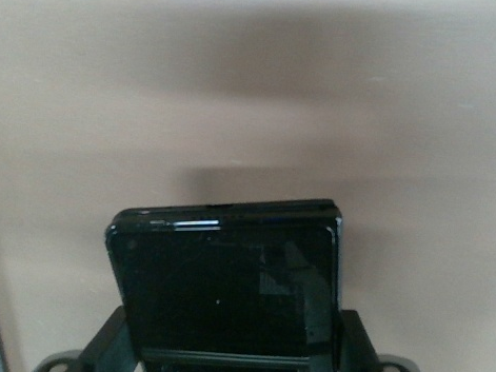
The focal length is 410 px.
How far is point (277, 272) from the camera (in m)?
0.126
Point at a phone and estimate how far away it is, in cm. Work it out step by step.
Position in the image: (229, 287)
Edge pixels: (126, 313), (335, 313)
Size in the image = 335 − 126 = 209 px
Real size ≈ 6.9 cm
Distance = focal length × real size ÷ size in the image = 410 × 6.9 ÷ 209 = 13.5 cm
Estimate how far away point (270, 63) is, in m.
0.160
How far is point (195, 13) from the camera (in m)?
0.156
